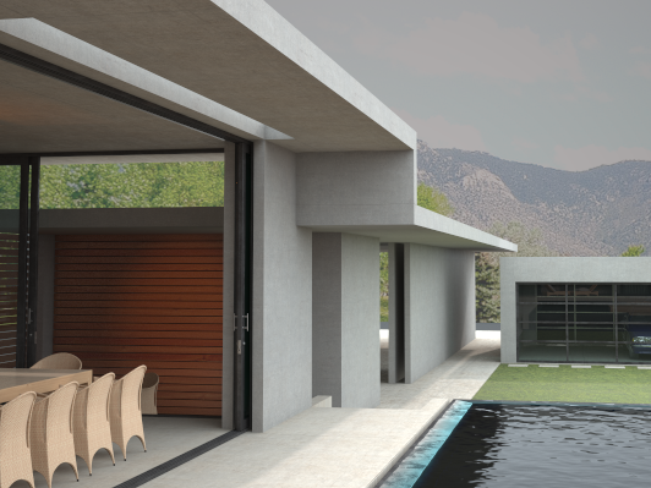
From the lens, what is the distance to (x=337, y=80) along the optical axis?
29.3ft

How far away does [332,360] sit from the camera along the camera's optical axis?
1624 cm

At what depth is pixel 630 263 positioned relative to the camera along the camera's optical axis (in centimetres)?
2784

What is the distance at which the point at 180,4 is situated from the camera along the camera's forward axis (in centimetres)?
588

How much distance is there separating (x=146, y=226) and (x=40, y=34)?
716 cm

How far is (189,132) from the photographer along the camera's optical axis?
11.6 m

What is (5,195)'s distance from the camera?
542 inches

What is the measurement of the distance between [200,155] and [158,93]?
498 centimetres

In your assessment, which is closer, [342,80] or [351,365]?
[342,80]

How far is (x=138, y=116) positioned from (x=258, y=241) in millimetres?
2423

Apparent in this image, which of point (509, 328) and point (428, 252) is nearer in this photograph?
point (428, 252)

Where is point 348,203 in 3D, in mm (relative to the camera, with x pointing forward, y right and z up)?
(13433, 282, 506)

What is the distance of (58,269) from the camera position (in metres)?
17.6

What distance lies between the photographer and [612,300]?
92.1 feet

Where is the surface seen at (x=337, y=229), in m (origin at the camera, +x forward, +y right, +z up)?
(15.01, 0.16, 0.21)

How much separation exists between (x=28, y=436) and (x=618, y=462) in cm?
536

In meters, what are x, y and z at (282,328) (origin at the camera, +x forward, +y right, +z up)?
(12.94, -0.51, -1.00)

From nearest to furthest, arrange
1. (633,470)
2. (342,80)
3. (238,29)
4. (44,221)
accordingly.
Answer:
(238,29) → (342,80) → (633,470) → (44,221)

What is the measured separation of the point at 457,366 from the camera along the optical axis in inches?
1079

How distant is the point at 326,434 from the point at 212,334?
5.38 meters

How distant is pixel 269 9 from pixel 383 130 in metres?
4.53

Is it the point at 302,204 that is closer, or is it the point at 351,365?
the point at 302,204

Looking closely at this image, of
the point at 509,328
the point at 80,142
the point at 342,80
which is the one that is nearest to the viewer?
the point at 342,80
